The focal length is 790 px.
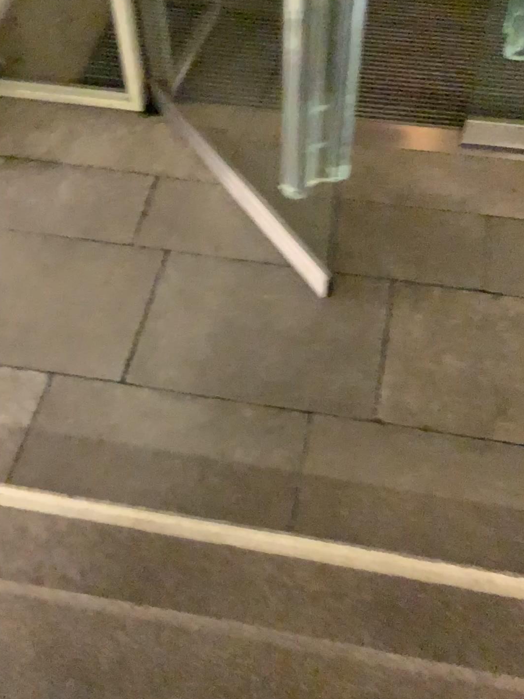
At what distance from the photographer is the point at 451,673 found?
155 cm

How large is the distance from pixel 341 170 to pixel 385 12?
141cm

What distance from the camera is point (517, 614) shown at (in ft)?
5.93

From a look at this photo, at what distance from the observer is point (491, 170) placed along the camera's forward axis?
292cm

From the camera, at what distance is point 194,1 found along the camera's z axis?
358 centimetres

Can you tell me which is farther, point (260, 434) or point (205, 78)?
point (205, 78)

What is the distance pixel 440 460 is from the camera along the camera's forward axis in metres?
2.20

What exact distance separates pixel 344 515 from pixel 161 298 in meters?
0.95

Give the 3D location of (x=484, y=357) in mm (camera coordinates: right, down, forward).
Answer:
(685, 25, 2421)

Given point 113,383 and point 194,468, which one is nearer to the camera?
point 194,468

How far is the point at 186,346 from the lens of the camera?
8.04ft

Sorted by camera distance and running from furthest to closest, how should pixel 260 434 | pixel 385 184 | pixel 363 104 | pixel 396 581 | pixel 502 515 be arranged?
pixel 363 104 → pixel 385 184 → pixel 260 434 → pixel 502 515 → pixel 396 581

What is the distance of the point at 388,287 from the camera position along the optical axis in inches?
102

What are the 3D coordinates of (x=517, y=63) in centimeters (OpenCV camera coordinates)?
(105, -118, 325)

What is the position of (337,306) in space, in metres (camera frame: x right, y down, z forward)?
(0.24, -0.14, 2.54)

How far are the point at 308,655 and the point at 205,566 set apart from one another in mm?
382

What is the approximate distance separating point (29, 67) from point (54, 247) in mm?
1128

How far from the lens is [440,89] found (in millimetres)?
3225

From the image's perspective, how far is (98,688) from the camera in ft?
5.04

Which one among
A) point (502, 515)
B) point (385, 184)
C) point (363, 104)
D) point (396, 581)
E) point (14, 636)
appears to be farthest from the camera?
point (363, 104)

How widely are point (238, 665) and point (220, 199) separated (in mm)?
1737

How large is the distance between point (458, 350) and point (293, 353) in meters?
0.51

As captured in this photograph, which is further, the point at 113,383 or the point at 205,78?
the point at 205,78
